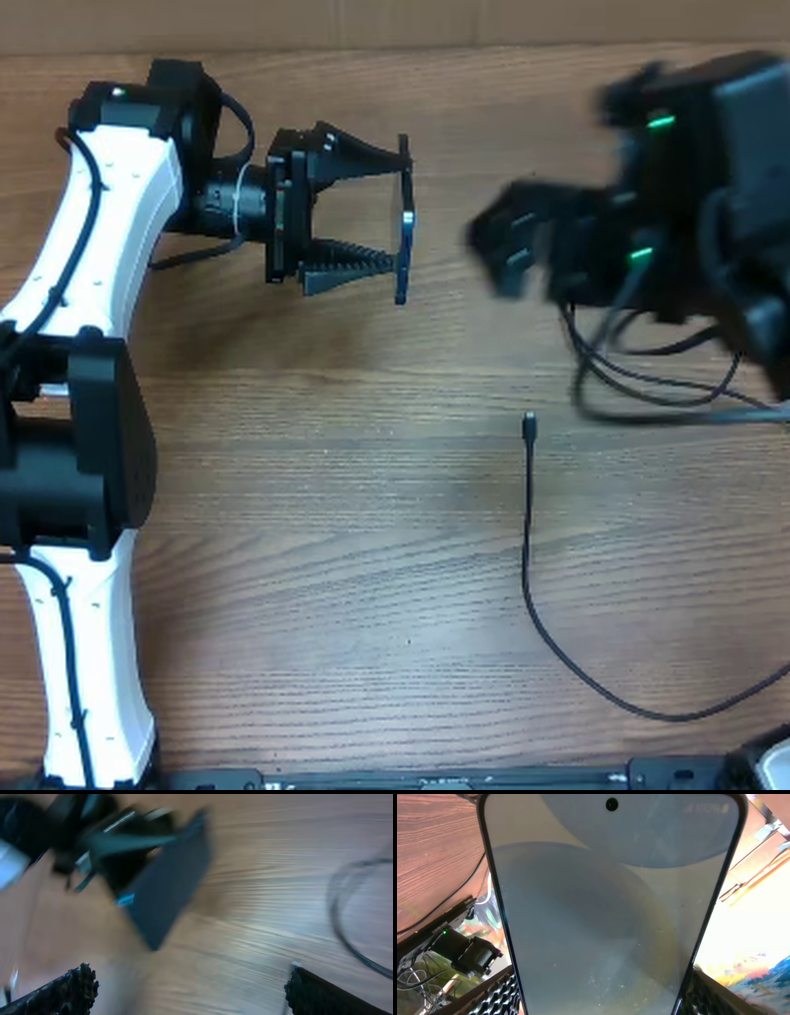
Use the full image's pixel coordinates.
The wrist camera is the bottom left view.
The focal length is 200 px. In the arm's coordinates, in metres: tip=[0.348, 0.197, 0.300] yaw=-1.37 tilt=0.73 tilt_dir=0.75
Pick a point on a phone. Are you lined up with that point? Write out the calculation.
Phone: at (169, 886)
Spot straight below the gripper: (266, 950)
Offset right in the picture ≈ -0.056 m
Offset up in the picture ≈ 0.066 m
Picture right, in the arm's axes = (cos(yaw), sin(yaw)) = (cos(-1.37), sin(-1.37)) = (0.199, -0.980)
Picture up, in the arm's axes = (-sin(yaw), cos(yaw)) = (0.980, 0.199)
Move = offset right × picture right + offset up × picture up = -0.056 × (0.199, -0.980) + 0.066 × (0.980, 0.199) = (0.054, 0.068) m
Target = tip + move = (0.348, 0.197) + (0.054, 0.068) = (0.402, 0.265) m
Distance to move = √(0.054² + 0.068²) = 0.087 m
Lined up (within 0.02 m)? 0.087 ≥ 0.02, so no
